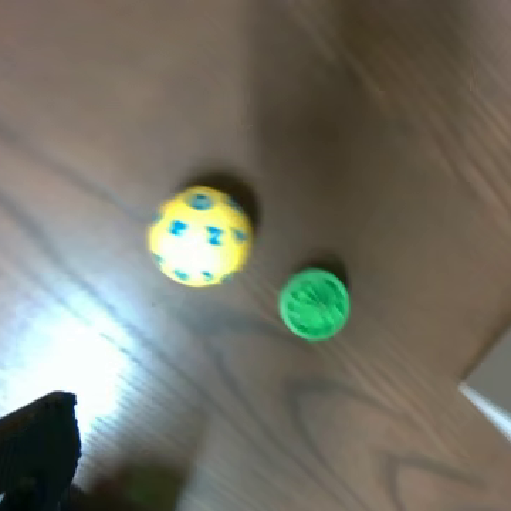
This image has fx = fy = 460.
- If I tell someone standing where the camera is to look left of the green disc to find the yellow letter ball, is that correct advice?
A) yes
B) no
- A
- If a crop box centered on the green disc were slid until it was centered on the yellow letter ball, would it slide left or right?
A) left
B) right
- A
